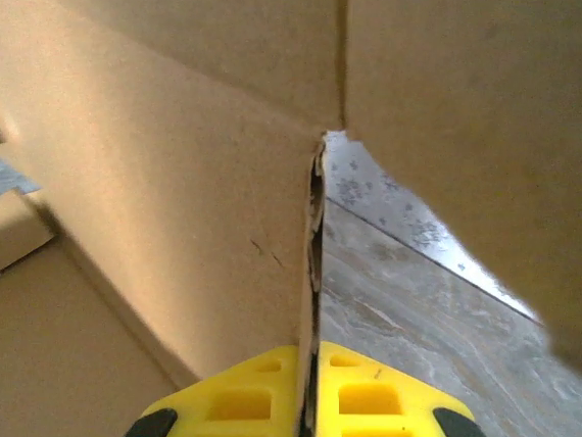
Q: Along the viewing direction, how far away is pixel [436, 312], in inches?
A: 18.3 inches
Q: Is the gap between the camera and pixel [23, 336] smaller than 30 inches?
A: Yes
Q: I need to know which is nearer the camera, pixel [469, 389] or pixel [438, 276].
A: Pixel [469, 389]
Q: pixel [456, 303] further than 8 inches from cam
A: Yes
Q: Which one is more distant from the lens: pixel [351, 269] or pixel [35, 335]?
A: Pixel [351, 269]
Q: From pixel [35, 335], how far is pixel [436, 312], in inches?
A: 15.5 inches
